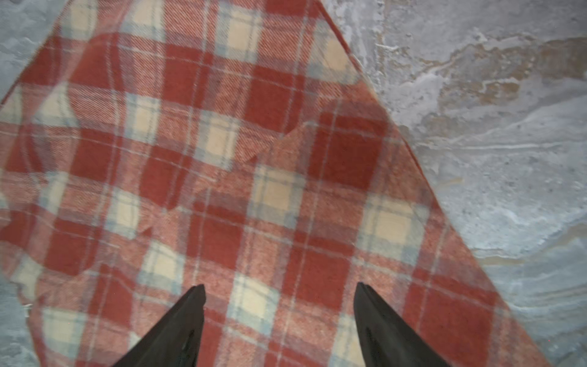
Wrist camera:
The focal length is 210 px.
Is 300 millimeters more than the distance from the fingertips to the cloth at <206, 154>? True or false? True
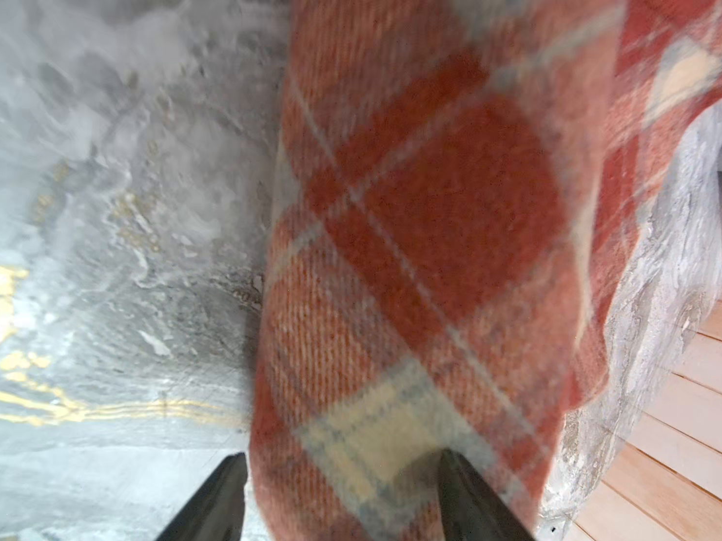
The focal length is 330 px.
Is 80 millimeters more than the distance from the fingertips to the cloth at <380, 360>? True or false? True
